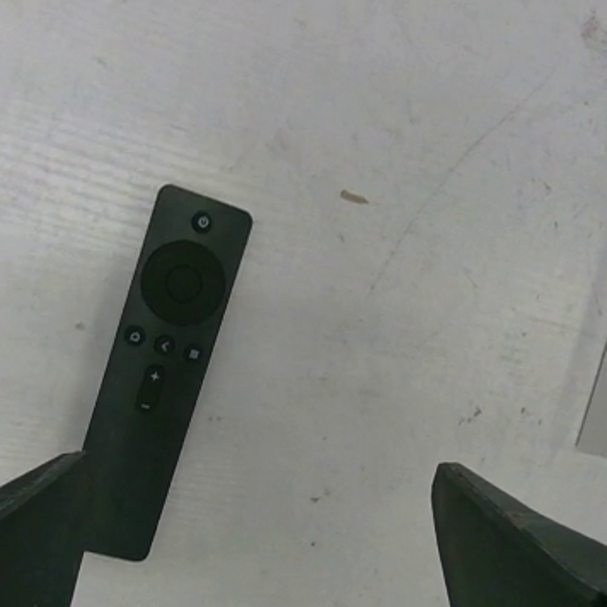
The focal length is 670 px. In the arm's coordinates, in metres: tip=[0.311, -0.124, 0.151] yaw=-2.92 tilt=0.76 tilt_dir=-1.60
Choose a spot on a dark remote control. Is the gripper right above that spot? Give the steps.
Dark remote control: pixel (190, 260)
Where the gripper would land: (202, 389)
Offset right in the picture ≈ -0.005 m
Offset up in the picture ≈ 0.051 m
Picture right, in the arm's axes = (cos(yaw), sin(yaw)) = (cos(-2.92), sin(-2.92)) = (-0.976, -0.220)
Picture up, in the arm's axes = (-sin(yaw), cos(yaw)) = (0.220, -0.976)
Move = offset right × picture right + offset up × picture up = -0.005 × (-0.976, -0.220) + 0.051 × (0.220, -0.976) = (0.016, -0.049) m
New position = tip + move = (0.311, -0.124) + (0.016, -0.049) = (0.327, -0.173) m
Length of the move = √(0.016² + (-0.049)²) = 0.052 m
Lined up (within 0.02 m)? 0.052 ≥ 0.02, so no
